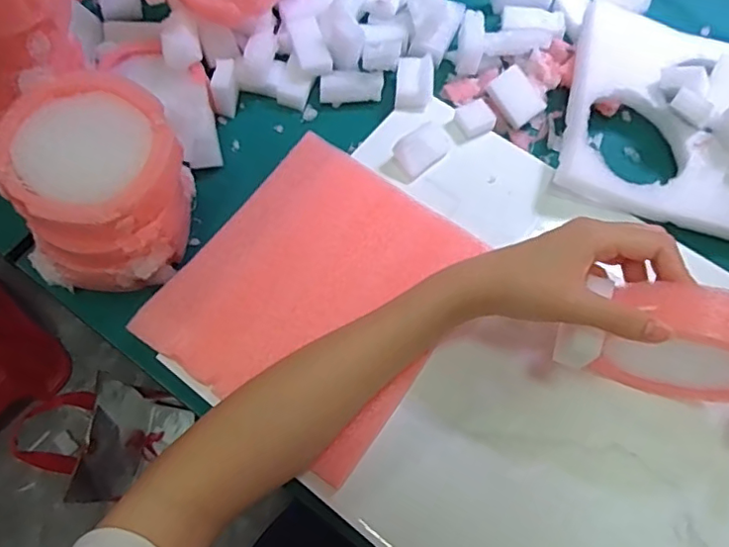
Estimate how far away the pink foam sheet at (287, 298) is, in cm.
39.8
